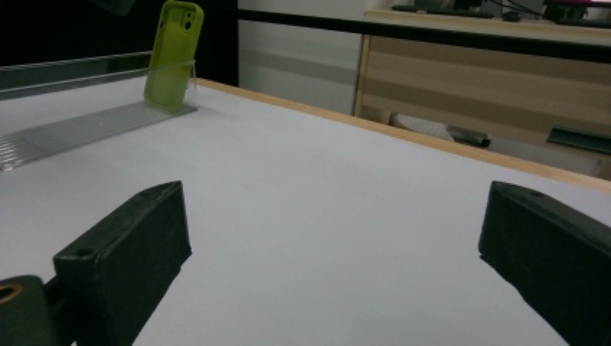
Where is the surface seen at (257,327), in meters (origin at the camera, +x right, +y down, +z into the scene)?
(-0.026, 0.086, 0.174)

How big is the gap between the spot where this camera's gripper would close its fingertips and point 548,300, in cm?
6.7

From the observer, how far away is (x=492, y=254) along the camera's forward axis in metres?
0.09

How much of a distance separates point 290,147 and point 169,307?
0.24 meters

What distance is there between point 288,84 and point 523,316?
64.84 inches

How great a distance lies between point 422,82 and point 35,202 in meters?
1.41

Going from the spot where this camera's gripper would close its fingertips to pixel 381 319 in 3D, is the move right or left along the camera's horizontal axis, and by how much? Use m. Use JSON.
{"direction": "right", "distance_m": 0.036}

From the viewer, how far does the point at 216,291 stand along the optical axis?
19.3 cm

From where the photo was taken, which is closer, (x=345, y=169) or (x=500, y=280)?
(x=500, y=280)

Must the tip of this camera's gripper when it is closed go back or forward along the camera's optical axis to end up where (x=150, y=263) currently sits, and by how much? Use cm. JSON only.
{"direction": "back", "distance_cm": 4.1}

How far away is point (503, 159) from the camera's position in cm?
43.4

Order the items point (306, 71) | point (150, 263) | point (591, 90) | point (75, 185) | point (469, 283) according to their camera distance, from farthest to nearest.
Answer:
point (306, 71)
point (591, 90)
point (75, 185)
point (469, 283)
point (150, 263)

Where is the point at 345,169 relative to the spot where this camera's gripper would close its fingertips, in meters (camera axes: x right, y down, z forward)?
(0.035, -0.010, 0.229)

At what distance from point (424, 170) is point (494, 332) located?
0.20 metres

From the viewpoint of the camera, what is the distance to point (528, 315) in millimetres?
190

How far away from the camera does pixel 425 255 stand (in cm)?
23.1

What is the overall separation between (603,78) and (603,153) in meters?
0.27

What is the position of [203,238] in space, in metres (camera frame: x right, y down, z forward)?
(-0.075, 0.049, 0.234)

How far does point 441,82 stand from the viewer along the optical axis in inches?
52.78

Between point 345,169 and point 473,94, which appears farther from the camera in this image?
point 473,94

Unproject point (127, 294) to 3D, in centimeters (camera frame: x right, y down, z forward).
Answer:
(-3.6, 2.5, 6.3)

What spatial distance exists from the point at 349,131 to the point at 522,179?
8.36 inches

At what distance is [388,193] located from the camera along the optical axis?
30.4 centimetres

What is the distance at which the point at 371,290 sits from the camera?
0.660ft

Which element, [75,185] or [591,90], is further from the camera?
[591,90]

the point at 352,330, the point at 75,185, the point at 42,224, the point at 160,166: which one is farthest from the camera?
the point at 160,166

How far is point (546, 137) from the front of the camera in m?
1.21
